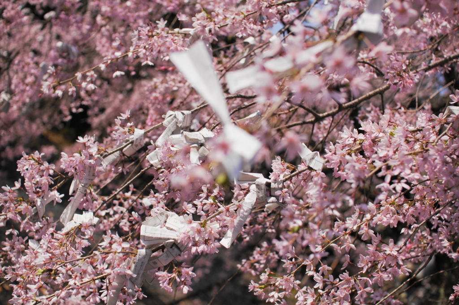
Measured from the camera, the white paper knot @ (x=217, y=101) is 25.6 centimeters away.
From the lens, the spot at pixel (x=374, y=7) is about 28.3 centimeters away.
The picture puts the spot at pixel (x=244, y=80) at a depth of 26.0 centimeters.
In this image, the depth of the spot at pixel (x=222, y=147) is roughly 24.5 centimeters.
Seen from the camera, the spot at pixel (x=233, y=166) lies at a depth of 24.1 centimeters.
